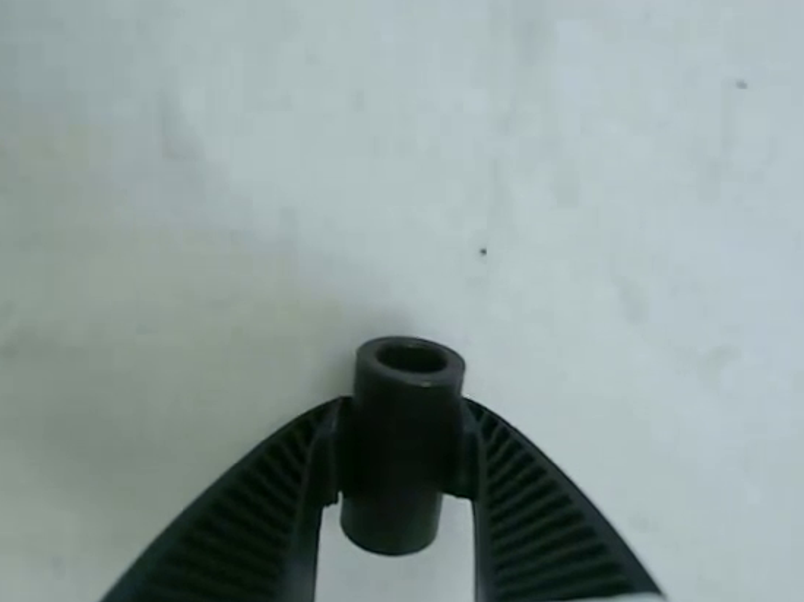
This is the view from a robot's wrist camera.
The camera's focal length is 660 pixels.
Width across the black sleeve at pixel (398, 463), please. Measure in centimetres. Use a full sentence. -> The estimated width of the black sleeve at pixel (398, 463) is 2.5 cm.
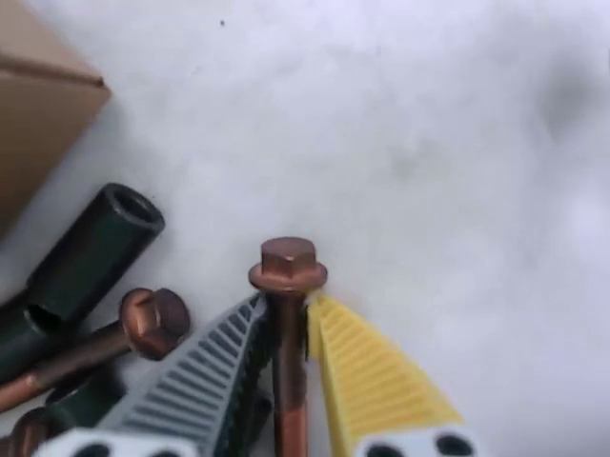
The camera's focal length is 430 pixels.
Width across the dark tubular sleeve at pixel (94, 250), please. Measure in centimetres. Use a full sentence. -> The estimated width of the dark tubular sleeve at pixel (94, 250) is 1.9 cm.
